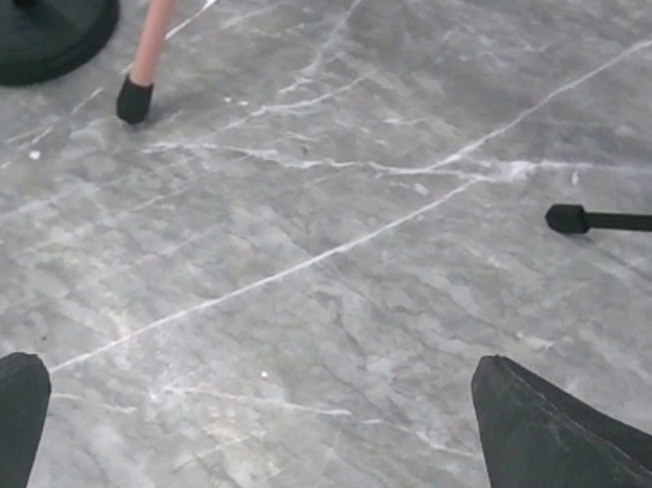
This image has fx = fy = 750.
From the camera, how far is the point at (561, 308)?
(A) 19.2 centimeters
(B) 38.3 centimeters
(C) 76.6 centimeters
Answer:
B
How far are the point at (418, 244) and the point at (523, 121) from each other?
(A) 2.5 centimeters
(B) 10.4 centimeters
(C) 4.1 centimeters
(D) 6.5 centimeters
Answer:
B
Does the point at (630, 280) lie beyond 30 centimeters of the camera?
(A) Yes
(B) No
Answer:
A
